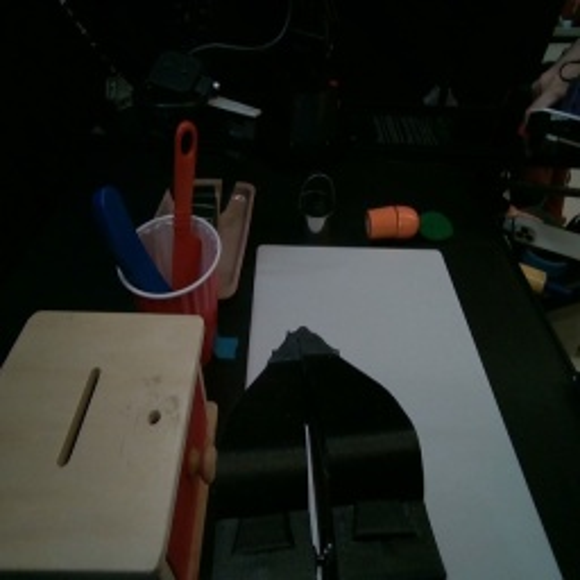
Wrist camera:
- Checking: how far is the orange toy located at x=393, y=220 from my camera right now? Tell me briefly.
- Close to 19.8 inches.
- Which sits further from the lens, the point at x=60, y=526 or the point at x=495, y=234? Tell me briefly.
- It would be the point at x=495, y=234.
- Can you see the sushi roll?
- No
